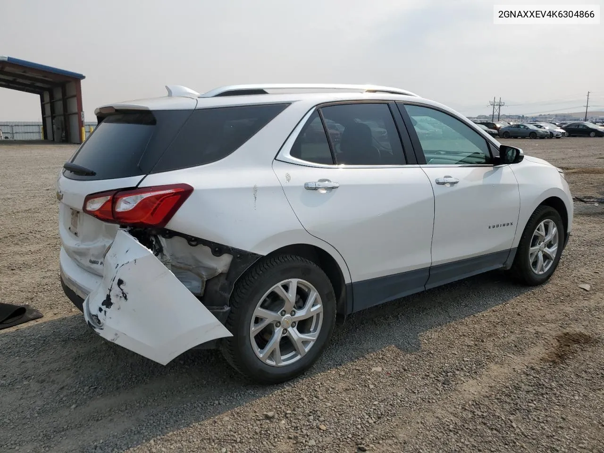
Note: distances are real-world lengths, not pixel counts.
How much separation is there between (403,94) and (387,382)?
220 cm

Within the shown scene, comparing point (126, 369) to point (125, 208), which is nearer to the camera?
point (125, 208)

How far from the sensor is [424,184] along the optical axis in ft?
12.0

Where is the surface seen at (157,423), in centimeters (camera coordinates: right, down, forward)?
(-79, 108, 273)

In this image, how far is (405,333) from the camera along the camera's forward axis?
12.5ft

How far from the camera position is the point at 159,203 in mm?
2584

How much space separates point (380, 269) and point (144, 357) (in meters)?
1.75

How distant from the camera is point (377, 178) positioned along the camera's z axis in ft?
11.2

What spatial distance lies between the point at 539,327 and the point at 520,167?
4.84 feet

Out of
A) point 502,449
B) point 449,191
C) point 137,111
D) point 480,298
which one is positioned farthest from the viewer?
point 480,298

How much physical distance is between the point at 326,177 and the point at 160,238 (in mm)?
1094

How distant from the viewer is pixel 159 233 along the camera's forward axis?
2660 millimetres

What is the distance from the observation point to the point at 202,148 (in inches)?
112

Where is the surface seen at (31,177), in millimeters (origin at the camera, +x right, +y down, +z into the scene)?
(-7071, -1278, 13016)

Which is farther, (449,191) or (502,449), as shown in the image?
(449,191)

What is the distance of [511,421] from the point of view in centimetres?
272

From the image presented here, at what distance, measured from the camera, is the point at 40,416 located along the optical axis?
2.78 meters

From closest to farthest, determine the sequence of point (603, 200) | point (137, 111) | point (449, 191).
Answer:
1. point (137, 111)
2. point (449, 191)
3. point (603, 200)

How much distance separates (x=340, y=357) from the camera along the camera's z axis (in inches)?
136

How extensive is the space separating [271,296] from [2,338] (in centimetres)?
221

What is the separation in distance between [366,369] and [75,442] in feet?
5.77

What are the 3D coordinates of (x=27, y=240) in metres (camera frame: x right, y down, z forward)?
(-3.48, 0.18, 6.31)
